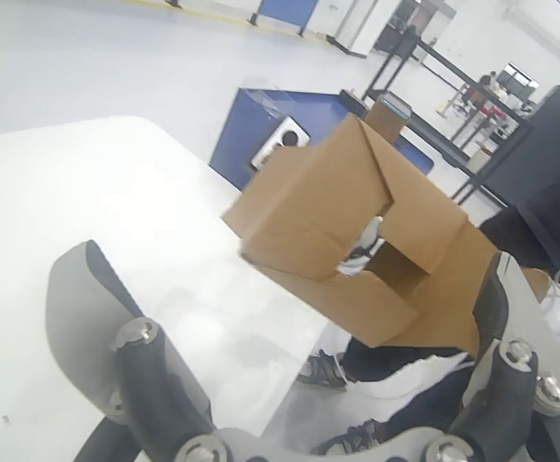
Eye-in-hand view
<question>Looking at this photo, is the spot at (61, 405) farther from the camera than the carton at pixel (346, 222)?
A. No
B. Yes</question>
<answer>B</answer>
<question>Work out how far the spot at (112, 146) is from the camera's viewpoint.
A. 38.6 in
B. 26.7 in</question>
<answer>B</answer>
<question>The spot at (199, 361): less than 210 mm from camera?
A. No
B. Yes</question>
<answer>A</answer>
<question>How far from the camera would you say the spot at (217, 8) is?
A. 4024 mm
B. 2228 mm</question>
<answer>A</answer>
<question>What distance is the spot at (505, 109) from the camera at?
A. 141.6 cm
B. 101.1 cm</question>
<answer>A</answer>
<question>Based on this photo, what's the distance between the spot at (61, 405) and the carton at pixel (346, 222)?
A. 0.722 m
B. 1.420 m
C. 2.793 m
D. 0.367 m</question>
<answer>D</answer>
